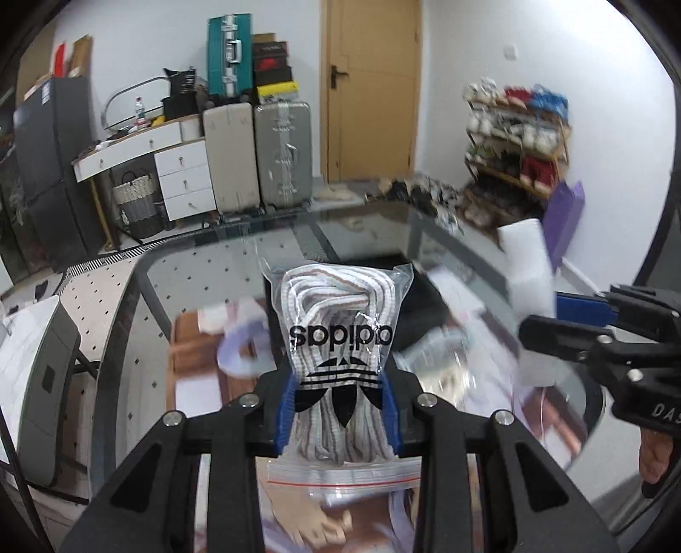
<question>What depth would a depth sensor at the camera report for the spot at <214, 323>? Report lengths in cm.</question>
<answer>~32.1 cm</answer>
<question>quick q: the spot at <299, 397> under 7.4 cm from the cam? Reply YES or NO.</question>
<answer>NO</answer>
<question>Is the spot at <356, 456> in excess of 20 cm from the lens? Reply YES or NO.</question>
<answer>NO</answer>
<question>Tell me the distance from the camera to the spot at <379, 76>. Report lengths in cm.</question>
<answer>~168.7 cm</answer>
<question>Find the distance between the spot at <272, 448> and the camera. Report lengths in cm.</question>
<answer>~6.3 cm</answer>
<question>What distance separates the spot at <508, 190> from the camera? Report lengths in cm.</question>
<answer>~132.9 cm</answer>
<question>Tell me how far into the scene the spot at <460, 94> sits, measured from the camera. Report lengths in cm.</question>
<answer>~152.4 cm</answer>
